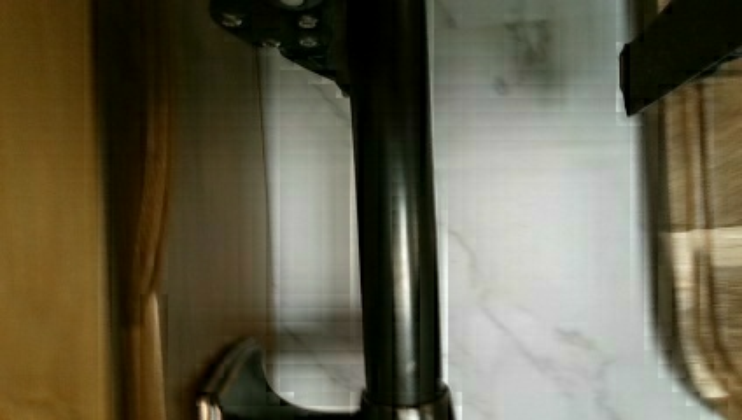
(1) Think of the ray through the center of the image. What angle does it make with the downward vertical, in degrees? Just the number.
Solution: 5
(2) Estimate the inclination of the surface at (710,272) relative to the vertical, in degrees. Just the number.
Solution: 86
